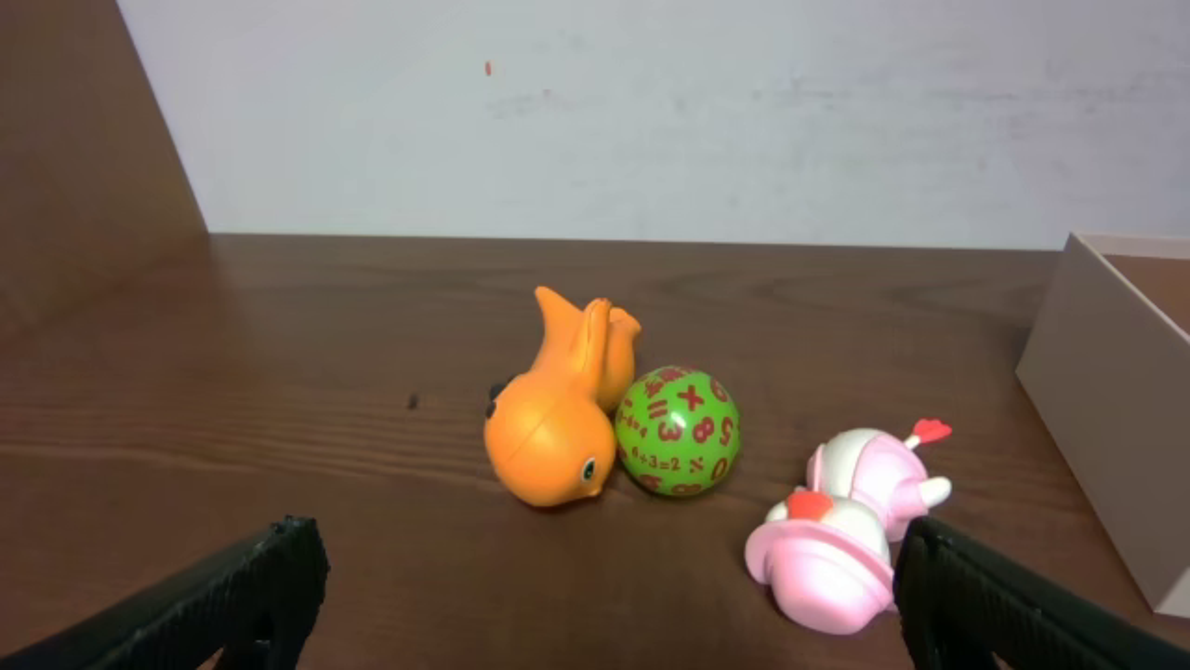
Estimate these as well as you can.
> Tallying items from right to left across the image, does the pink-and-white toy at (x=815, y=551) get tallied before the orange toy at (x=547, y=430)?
yes
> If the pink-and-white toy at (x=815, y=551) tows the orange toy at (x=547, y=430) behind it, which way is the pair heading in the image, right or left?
right
